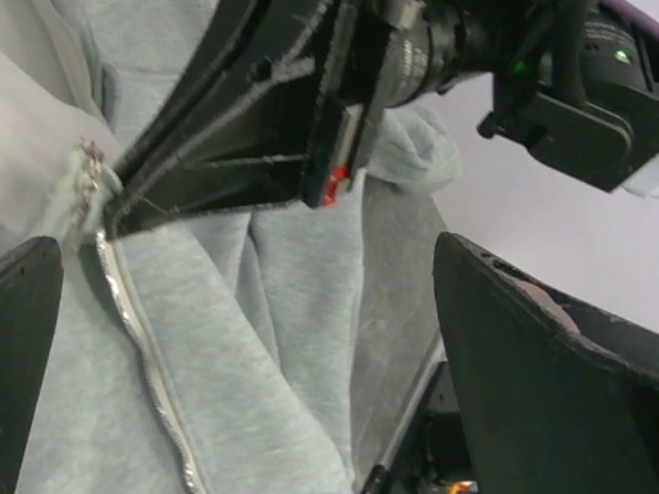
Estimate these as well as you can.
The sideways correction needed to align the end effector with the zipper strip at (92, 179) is 5 cm left.
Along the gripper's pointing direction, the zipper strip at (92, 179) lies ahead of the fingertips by 6 cm.
